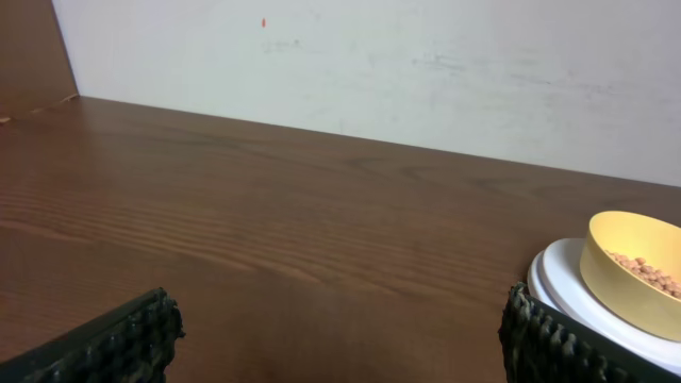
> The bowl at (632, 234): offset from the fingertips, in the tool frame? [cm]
Right 27.2 centimeters; down 10.6 centimeters; forward 20.2 centimeters.
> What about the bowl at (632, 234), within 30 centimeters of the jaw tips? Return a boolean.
False
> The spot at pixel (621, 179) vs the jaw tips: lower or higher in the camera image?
Higher.
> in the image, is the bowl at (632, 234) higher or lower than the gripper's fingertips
Higher.
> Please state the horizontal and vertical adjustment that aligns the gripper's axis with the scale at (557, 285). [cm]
Right 18.5 centimeters; down 13.2 centimeters.
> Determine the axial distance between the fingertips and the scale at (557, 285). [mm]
161 millimeters.
